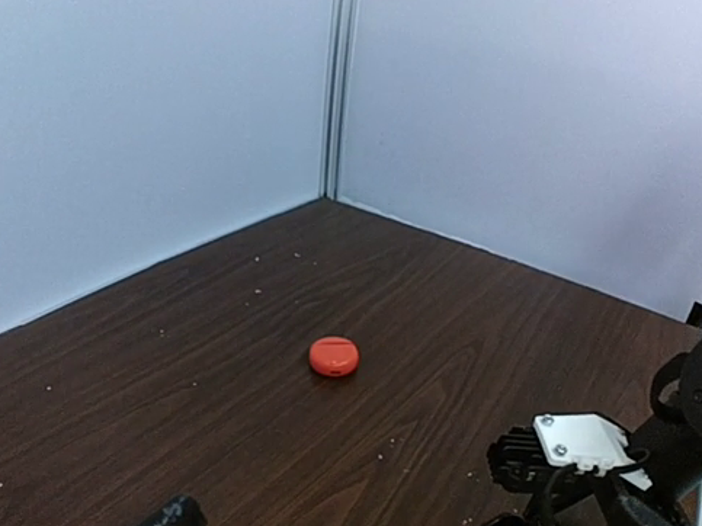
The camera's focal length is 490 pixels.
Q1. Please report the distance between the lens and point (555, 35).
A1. Around 63.3 cm.

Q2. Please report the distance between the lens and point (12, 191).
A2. Around 47.9 cm.

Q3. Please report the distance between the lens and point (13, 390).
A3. Around 40.7 cm.

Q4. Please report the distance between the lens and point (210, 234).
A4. Around 76.5 cm.

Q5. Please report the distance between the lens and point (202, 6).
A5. Around 60.7 cm.

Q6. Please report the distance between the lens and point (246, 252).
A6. Around 70.4 cm.

